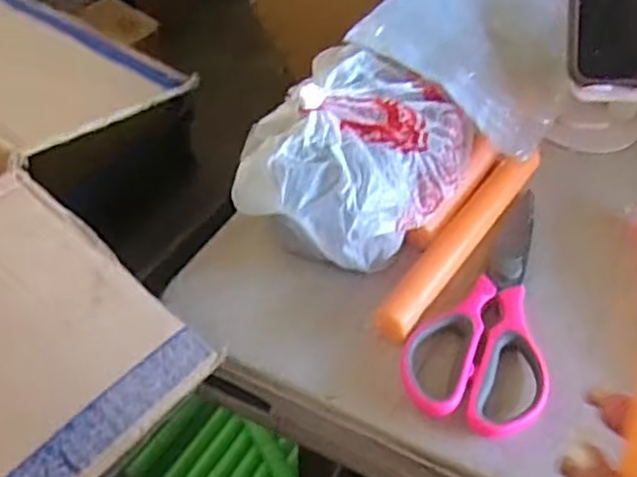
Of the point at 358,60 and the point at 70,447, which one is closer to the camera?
the point at 70,447

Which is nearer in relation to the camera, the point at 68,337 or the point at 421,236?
the point at 68,337

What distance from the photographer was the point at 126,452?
12.72 inches

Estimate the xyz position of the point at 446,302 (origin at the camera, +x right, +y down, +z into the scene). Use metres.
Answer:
(0.076, 0.038, 0.431)

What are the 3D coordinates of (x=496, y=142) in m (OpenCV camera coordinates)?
(0.122, -0.066, 0.492)

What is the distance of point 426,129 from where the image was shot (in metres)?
0.472

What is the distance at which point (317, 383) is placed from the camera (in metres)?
0.400

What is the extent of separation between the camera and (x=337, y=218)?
40.4 centimetres

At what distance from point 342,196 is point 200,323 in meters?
0.115

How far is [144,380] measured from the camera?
347 mm

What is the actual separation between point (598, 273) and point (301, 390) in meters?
0.209

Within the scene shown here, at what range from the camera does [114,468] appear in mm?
317

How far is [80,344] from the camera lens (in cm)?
35.5

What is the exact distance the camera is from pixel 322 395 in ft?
1.299

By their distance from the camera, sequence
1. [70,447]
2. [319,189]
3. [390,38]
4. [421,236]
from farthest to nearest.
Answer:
[390,38] > [421,236] > [319,189] > [70,447]

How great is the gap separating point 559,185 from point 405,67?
0.492ft

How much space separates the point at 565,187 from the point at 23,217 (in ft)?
1.225

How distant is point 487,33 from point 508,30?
0.023 meters

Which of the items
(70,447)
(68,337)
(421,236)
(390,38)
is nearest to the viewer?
(70,447)

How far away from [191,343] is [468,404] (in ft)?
0.488

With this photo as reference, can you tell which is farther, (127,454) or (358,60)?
(358,60)

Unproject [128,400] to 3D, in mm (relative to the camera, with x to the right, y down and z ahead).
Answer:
(-88, 75, 338)

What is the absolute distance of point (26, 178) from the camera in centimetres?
39.6
